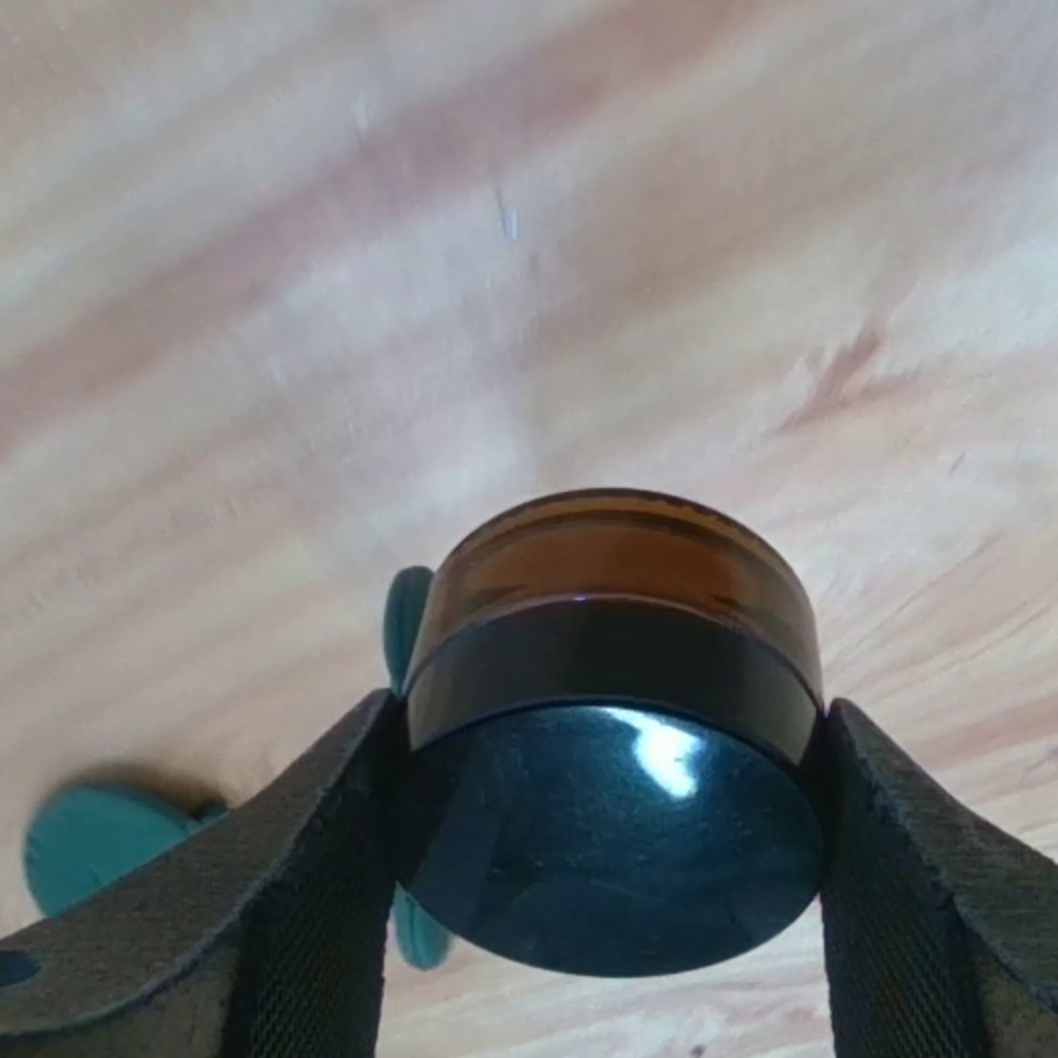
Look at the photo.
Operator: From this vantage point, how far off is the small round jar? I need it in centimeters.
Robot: Close to 12.6 centimetres.
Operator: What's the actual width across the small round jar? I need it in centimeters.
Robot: About 4.0 centimetres.
